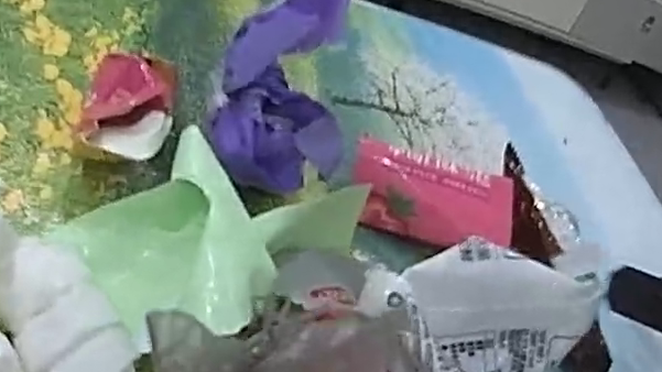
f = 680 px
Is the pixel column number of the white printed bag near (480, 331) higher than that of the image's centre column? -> Yes.
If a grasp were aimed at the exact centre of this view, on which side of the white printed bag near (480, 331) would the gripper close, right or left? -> Left.
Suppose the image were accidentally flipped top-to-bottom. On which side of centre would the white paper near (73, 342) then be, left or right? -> Left.
